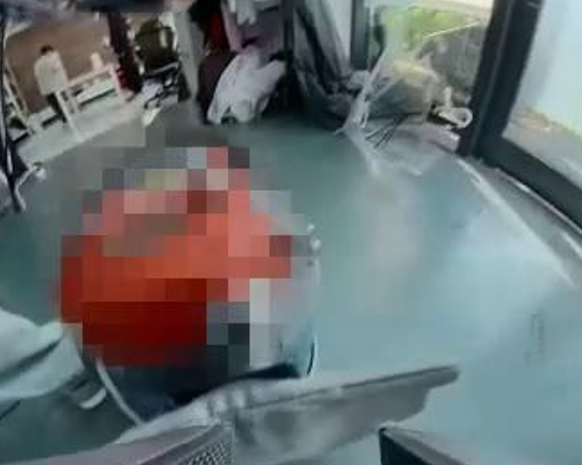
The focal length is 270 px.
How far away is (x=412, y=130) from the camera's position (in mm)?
1229

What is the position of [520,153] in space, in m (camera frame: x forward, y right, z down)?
(0.941, 0.948, -0.382)

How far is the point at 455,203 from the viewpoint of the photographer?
85.4 cm

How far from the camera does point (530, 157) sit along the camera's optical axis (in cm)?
90.2

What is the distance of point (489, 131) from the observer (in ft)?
3.411

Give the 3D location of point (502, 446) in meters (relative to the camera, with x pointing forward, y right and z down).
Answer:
(0.329, 0.414, 0.394)

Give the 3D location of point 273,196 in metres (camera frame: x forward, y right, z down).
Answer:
(0.928, -0.058, -0.122)

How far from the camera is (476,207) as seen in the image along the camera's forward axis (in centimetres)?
84.2

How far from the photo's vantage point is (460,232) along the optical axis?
74.8 cm

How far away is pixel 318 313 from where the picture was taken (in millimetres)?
584

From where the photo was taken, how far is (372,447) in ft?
1.190

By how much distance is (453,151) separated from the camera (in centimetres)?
115.5
